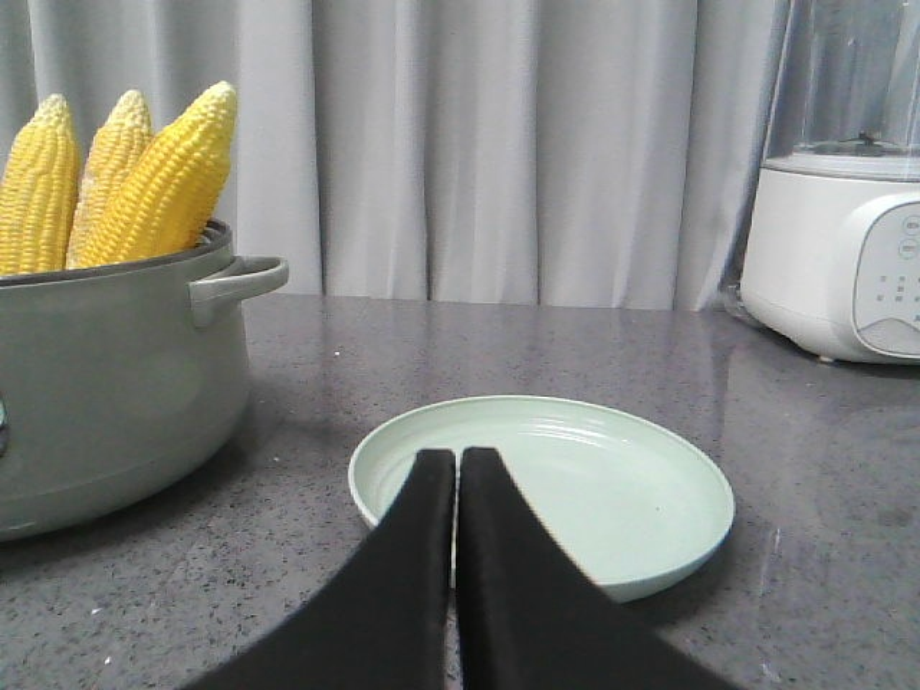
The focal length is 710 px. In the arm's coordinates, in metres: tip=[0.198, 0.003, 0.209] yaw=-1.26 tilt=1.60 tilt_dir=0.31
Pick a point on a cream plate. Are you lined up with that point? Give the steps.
Cream plate: at (630, 499)
Going straight down, the gripper lands: below the picture
Offset right in the picture ≈ 0.097 m
Offset up in the picture ≈ 0.229 m
Picture right, in the arm's axes = (cos(yaw), sin(yaw)) = (cos(-1.26), sin(-1.26)) = (0.306, -0.952)
Picture up, in the arm's axes = (-sin(yaw), cos(yaw)) = (0.952, 0.306)
Move = offset right × picture right + offset up × picture up = 0.097 × (0.306, -0.952) + 0.229 × (0.952, 0.306) = (0.248, -0.022) m
Target = tip + move = (0.198, 0.003) + (0.248, -0.022) = (0.446, -0.019) m
Length of the move = √(0.248² + (-0.022)²) = 0.249 m
Lined up (within 0.02 m)? 0.249 ≥ 0.02, so no
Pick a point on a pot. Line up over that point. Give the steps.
Pot: at (125, 360)
Going straight down, the gripper lands: below the picture
Offset right in the picture ≈ -0.154 m
Offset up in the picture ≈ 0.210 m
Picture right, in the arm's axes = (cos(yaw), sin(yaw)) = (cos(-1.26), sin(-1.26)) = (0.306, -0.952)
Picture up, in the arm's axes = (-sin(yaw), cos(yaw)) = (0.952, 0.306)
Move = offset right × picture right + offset up × picture up = -0.154 × (0.306, -0.952) + 0.210 × (0.952, 0.306) = (0.153, 0.211) m
Target = tip + move = (0.198, 0.003) + (0.153, 0.211) = (0.351, 0.214) m
Length of the move = √(0.153² + 0.211²) = 0.261 m
Lined up to begin with (within 0.02 m)? 0.261 ≥ 0.02, so no
